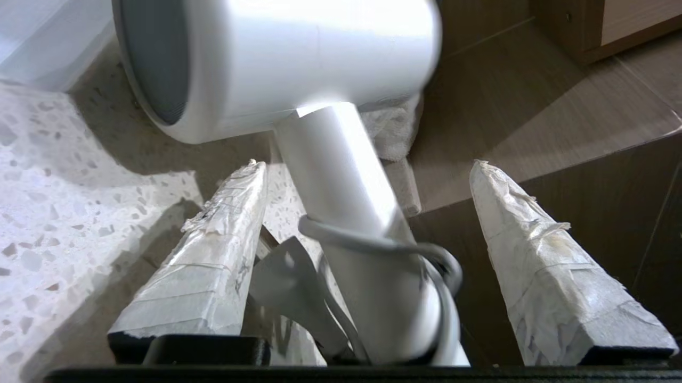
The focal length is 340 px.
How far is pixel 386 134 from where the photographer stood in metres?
0.448

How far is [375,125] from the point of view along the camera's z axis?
0.439m

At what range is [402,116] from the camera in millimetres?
442
